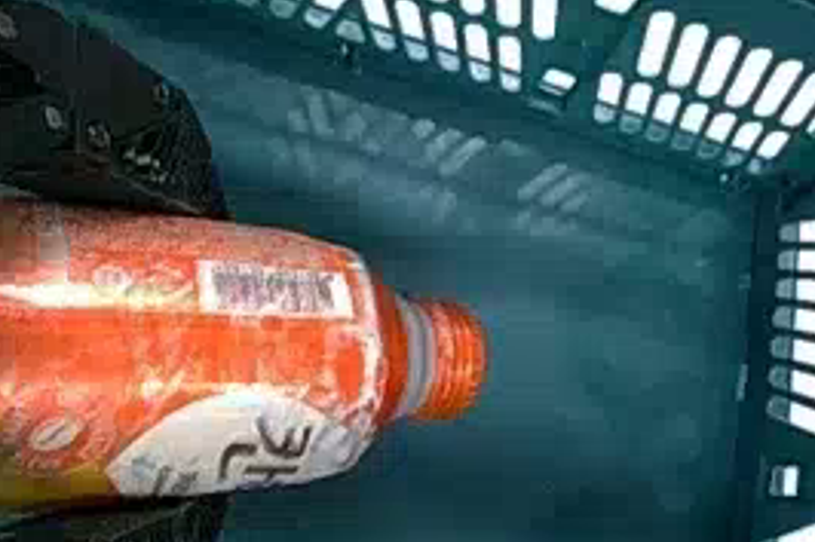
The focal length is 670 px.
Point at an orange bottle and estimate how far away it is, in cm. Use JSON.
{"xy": [185, 356], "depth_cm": 14.4}
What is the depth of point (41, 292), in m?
0.134
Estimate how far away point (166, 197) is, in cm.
15.6
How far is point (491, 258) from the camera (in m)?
0.286
